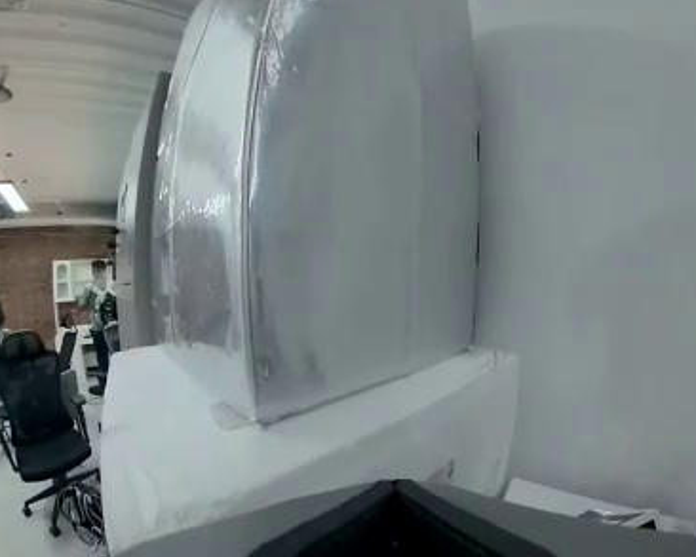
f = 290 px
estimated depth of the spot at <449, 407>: 24.2 centimetres
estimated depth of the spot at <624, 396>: 28.0 centimetres
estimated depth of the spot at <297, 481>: 13.5 centimetres
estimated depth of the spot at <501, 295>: 43.9 centimetres
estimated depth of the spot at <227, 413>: 20.1 centimetres
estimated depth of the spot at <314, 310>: 20.9 centimetres
